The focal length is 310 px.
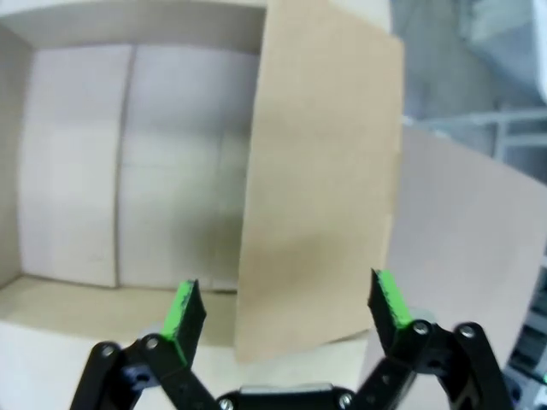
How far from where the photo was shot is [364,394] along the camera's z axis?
2.88 inches

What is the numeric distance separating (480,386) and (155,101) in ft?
1.03

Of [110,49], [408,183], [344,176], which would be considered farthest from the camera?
[408,183]

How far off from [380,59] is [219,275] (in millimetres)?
245

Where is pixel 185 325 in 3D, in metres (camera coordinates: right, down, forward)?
(-0.036, 0.047, 0.119)

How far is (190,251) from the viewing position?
29.9cm

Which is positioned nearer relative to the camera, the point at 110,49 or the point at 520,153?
the point at 110,49

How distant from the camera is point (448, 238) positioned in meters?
0.37

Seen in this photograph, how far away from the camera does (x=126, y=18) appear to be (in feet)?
0.67

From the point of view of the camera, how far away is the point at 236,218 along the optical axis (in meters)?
0.30

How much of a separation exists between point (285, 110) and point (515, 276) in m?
0.51

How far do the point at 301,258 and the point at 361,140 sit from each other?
87mm

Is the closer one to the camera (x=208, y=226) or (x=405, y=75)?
(x=208, y=226)

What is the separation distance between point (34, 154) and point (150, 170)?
0.443 ft

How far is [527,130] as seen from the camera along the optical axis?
135.2cm

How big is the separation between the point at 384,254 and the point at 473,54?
1780 mm

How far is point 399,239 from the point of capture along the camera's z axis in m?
0.35

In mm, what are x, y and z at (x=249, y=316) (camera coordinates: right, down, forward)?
(-14, 63, 179)

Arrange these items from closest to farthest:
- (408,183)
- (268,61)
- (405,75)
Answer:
(268,61), (408,183), (405,75)

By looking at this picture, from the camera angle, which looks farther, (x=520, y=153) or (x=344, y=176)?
(x=520, y=153)

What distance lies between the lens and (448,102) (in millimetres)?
1333

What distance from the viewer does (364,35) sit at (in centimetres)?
18.8

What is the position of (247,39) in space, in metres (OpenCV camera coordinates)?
(-0.024, -0.156, 0.253)
